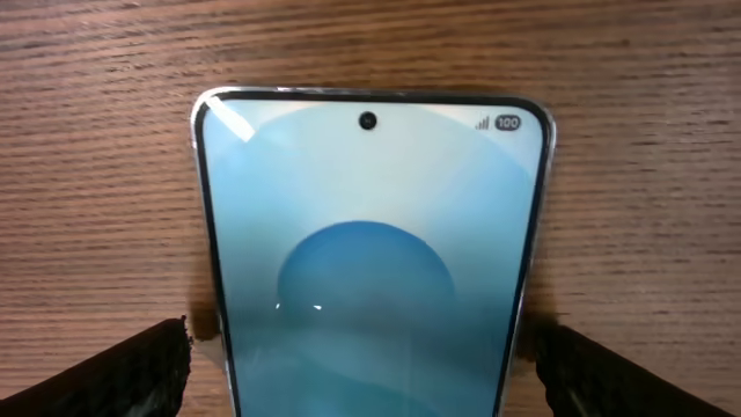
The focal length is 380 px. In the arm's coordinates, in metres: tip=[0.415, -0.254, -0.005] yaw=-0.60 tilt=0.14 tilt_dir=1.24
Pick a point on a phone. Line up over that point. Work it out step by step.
Phone: at (369, 266)
Where the gripper would land: (367, 340)
Offset right in the image: about 0.000 m
Offset up in the image: about 0.021 m
Image right, in the arm's axes = (cos(yaw), sin(yaw)) = (cos(-0.60), sin(-0.60)) = (0.825, -0.565)
Image up, in the arm's axes = (-sin(yaw), cos(yaw)) = (0.565, 0.825)
Move = offset right * image right + offset up * image up = 0.000 * (0.825, -0.565) + 0.021 * (0.565, 0.825) = (0.012, 0.017) m
Goal = tip + move = (0.415, -0.254) + (0.012, 0.017) = (0.427, -0.237) m
Distance to move = sqrt(0.012^2 + 0.017^2) = 0.021 m
Lined up before the move (within 0.02 m)? 0.021 >= 0.02, so no
